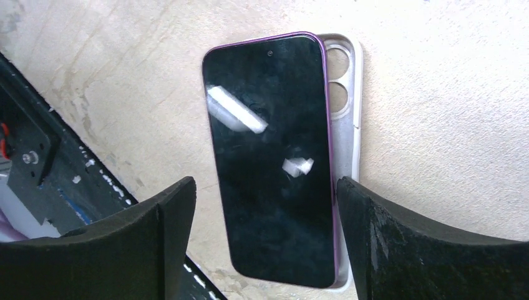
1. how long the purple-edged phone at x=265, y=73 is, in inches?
Roughly 5.6 in.
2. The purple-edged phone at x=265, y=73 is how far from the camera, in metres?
The depth is 0.142 m.
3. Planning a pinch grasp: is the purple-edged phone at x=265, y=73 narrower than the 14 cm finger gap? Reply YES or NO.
YES
